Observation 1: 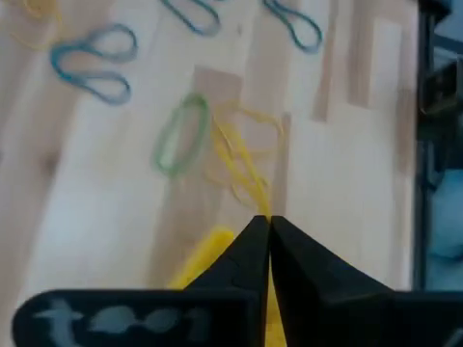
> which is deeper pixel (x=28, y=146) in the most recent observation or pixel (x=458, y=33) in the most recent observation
Pixel (x=458, y=33) in the most recent observation
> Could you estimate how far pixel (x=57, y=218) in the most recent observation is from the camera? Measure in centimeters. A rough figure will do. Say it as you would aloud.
Twenty-five centimetres
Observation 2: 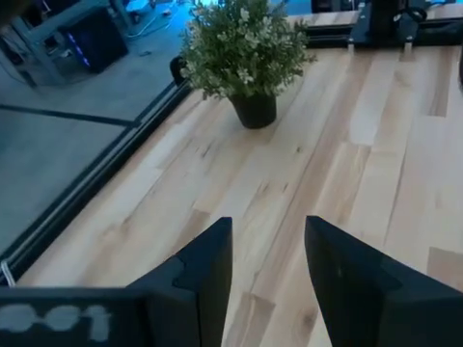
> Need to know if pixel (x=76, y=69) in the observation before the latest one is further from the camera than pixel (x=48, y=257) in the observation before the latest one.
Yes
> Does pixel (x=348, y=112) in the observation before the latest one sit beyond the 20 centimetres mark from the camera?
Yes
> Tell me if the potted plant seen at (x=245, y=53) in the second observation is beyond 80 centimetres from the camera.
No
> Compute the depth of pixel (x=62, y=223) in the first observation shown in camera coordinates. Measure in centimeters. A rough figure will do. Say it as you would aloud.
Twenty-five centimetres
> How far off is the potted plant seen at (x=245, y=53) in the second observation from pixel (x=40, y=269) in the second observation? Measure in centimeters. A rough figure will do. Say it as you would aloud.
Forty-two centimetres
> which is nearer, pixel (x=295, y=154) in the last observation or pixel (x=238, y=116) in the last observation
Pixel (x=295, y=154) in the last observation
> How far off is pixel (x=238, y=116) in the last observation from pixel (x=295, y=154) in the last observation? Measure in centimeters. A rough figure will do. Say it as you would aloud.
Fourteen centimetres
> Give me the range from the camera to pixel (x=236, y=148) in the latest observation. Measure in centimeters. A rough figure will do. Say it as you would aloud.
Fifty-two centimetres
